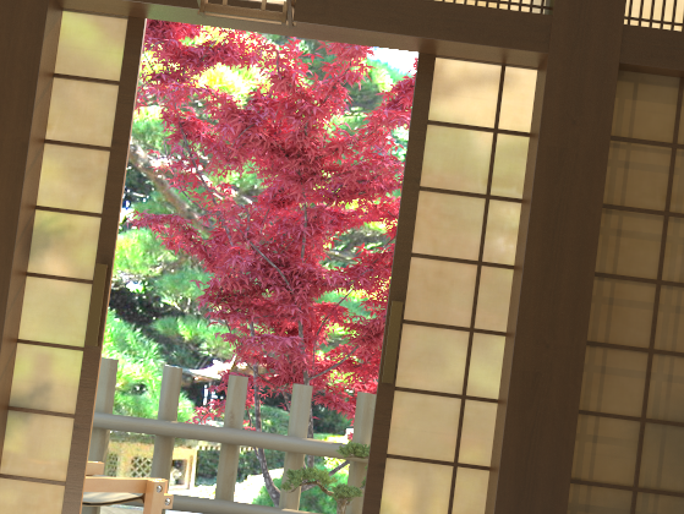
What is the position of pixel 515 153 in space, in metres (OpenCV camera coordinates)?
(0.65, -0.38, 4.10)

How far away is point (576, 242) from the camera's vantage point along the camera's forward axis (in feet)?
12.7

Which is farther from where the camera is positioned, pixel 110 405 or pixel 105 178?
pixel 110 405

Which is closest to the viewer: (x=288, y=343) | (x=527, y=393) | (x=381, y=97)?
(x=527, y=393)

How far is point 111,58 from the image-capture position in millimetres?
4099

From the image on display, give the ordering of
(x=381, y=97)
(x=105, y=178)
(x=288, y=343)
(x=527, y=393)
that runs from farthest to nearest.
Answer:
1. (x=381, y=97)
2. (x=288, y=343)
3. (x=105, y=178)
4. (x=527, y=393)

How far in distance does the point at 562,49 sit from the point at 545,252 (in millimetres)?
727

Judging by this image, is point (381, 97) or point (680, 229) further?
point (381, 97)

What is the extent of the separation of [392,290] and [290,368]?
3162 millimetres

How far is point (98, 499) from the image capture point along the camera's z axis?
469 centimetres

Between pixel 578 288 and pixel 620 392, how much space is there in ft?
1.37

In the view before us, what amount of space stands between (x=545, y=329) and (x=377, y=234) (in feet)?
21.4

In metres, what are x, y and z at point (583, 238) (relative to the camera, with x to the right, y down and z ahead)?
(0.85, -0.06, 3.87)

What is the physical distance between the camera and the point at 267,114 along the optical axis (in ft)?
22.5

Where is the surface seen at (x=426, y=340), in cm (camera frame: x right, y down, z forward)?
(31, 31, 401)

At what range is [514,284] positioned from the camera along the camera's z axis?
3.97 m

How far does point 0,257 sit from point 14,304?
7.1 inches

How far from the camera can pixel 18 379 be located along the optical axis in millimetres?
3963

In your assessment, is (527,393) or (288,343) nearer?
(527,393)

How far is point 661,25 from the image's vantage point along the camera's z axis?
13.3ft

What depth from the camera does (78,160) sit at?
4.06 meters

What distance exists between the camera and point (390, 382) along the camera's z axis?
3939mm

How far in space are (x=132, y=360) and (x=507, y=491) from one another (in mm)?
6624
